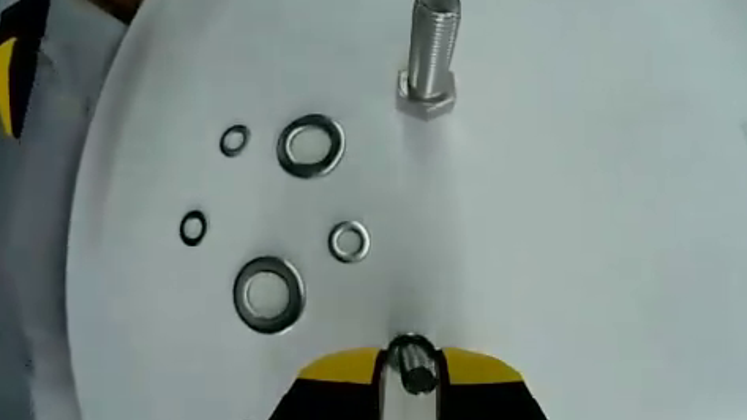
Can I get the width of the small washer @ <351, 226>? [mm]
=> 18
